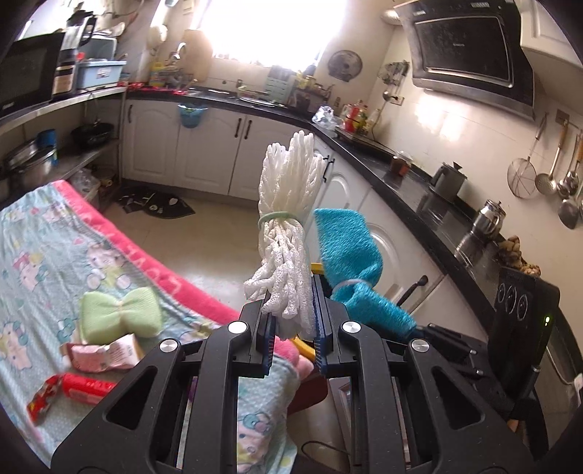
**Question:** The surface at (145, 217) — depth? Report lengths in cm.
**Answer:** 119.4 cm

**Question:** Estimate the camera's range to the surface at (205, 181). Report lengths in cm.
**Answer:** 143.1 cm

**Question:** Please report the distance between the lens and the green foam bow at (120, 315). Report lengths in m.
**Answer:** 0.216 m

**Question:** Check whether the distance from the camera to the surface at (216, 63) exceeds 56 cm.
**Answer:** yes

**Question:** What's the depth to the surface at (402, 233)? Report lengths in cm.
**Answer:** 51.9 cm

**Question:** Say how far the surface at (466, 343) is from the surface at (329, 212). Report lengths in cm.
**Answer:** 19.1 cm

